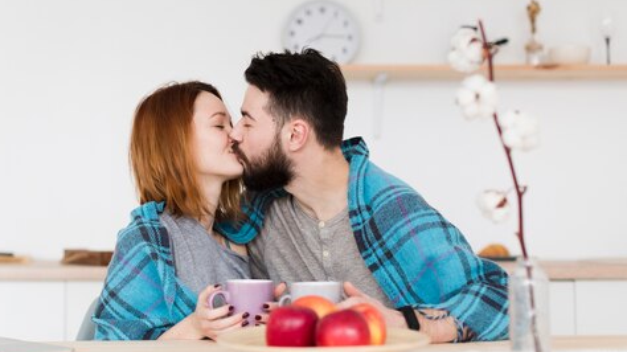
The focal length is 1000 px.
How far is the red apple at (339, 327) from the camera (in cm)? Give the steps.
Endpoints: (316, 330), (369, 330)
True size ~ 7.3 cm
Size in pixels = 369 - 316 = 53 px
Distance from the camera = focal length * true size / size in pixels = 1000 * 7.3 / 53 = 137.7 cm
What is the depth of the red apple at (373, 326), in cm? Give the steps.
Endpoints: (361, 302), (383, 344)
True size ~ 6.7 cm
Size in pixels = sqrt((383 - 361)**2 + (344 - 302)**2) = 47 px
Distance from the camera = focal length * true size / size in pixels = 1000 * 6.7 / 47 = 142.6 cm
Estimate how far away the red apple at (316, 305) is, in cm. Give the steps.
Endpoints: (291, 302), (336, 307)
True size ~ 6.7 cm
Size in pixels = sqrt((336 - 291)**2 + (307 - 302)**2) = 45 px
Distance from the camera = focal length * true size / size in pixels = 1000 * 6.7 / 45 = 148.9 cm
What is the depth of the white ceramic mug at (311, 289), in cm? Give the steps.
Endpoints: (283, 296), (343, 296)
True size ~ 9.7 cm
Size in pixels = 343 - 283 = 60 px
Distance from the camera = focal length * true size / size in pixels = 1000 * 9.7 / 60 = 161.7 cm
